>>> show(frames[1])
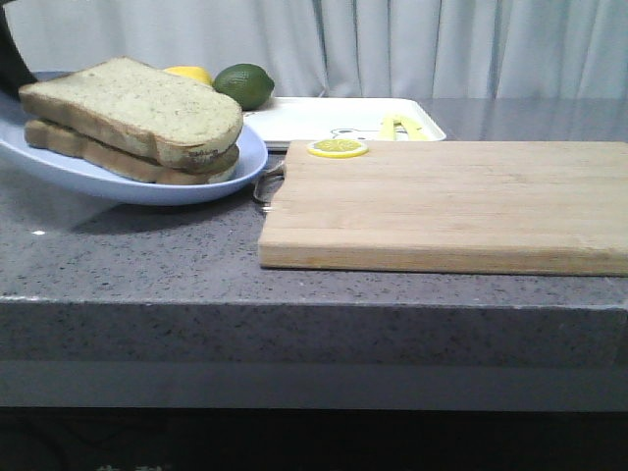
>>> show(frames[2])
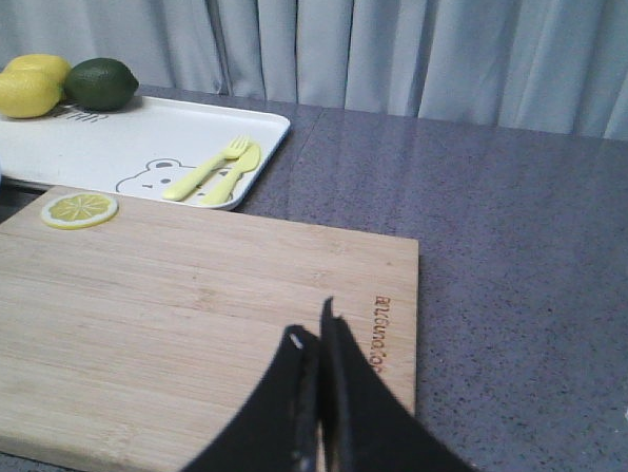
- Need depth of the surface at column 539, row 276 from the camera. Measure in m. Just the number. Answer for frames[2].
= 0.432
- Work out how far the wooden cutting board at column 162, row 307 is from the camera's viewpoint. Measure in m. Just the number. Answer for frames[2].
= 0.343
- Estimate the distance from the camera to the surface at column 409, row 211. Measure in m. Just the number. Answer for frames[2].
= 0.512
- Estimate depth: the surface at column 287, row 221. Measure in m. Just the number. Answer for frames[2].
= 0.446
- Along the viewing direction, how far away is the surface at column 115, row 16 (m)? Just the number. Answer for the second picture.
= 0.755
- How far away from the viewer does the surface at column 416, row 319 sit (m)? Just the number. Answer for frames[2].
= 0.350
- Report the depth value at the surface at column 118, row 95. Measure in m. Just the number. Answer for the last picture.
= 0.654
